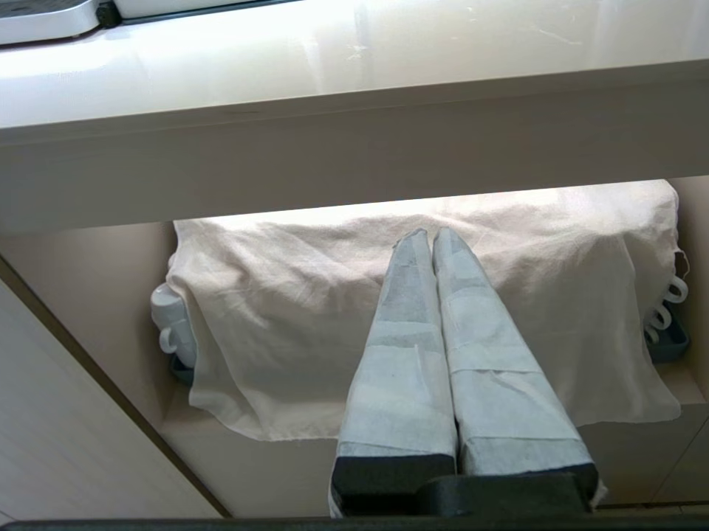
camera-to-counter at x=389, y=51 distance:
407 millimetres.
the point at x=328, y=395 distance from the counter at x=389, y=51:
498 millimetres.
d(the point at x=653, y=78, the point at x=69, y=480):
989 millimetres.
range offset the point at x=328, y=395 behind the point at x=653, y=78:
397 millimetres.
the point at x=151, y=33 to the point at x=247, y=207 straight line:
261 millimetres.
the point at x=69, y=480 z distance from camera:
835 millimetres.
